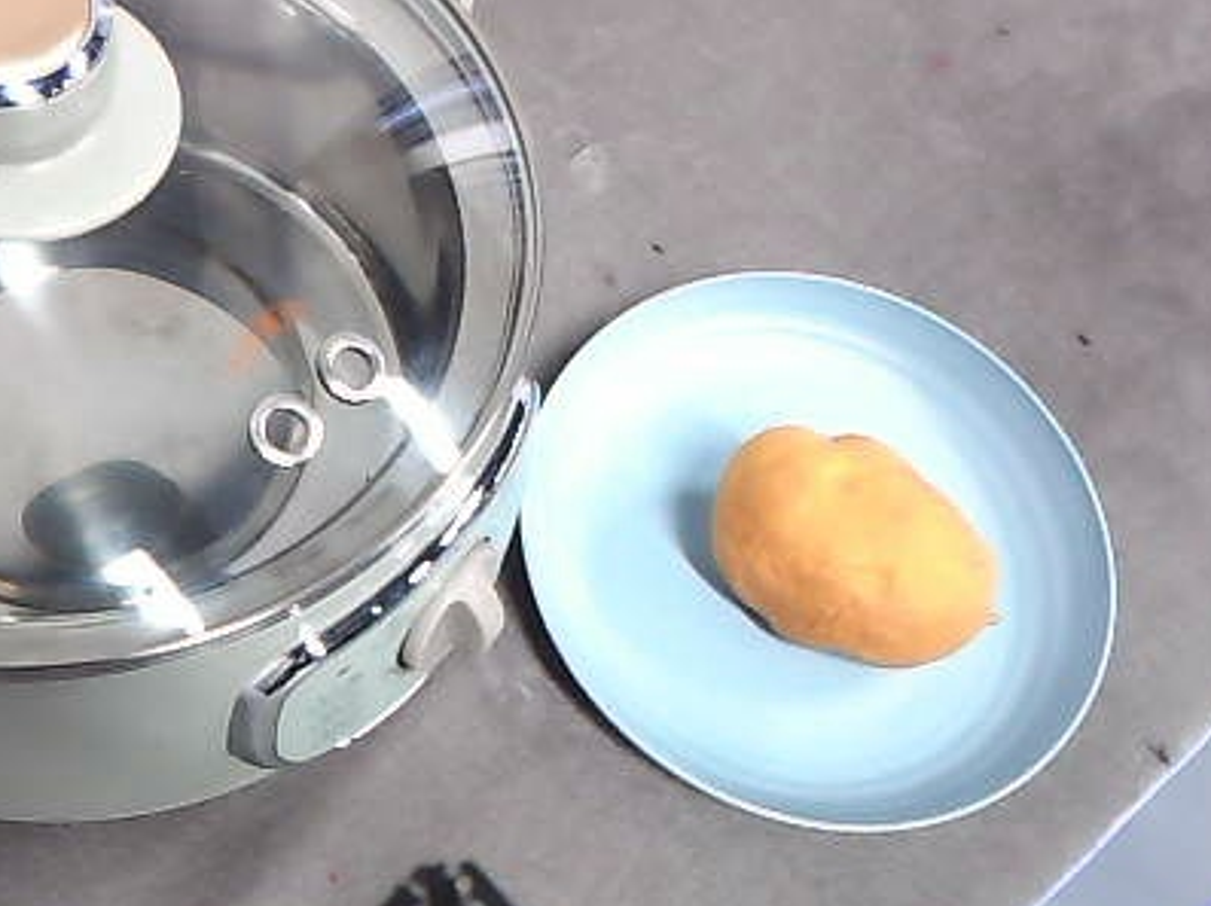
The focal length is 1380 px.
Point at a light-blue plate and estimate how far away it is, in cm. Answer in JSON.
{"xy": [806, 736], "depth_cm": 43.8}
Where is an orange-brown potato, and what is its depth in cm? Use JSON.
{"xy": [840, 544], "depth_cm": 41.4}
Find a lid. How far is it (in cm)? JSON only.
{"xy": [53, 416], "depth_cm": 40.9}
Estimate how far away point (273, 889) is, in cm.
41.0
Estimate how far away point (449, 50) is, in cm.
36.6
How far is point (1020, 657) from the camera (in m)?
0.452
